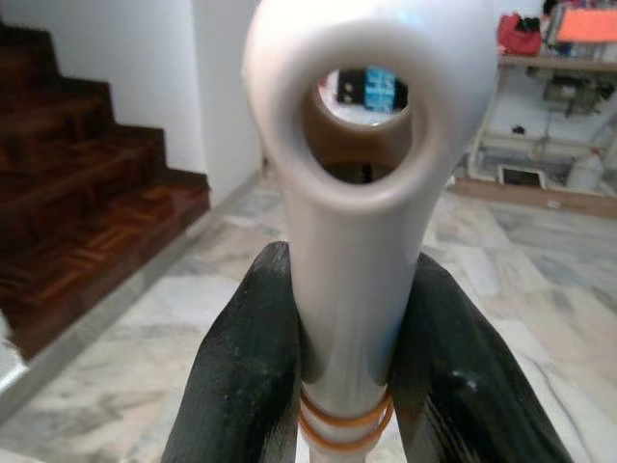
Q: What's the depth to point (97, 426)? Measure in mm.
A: 842 mm
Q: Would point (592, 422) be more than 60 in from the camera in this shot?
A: No
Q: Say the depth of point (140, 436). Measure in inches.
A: 32.7 in
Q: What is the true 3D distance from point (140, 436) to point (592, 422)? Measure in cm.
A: 102.3 cm
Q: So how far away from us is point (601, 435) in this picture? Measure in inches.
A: 34.9 in
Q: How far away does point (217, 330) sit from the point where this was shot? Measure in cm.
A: 6.9 cm
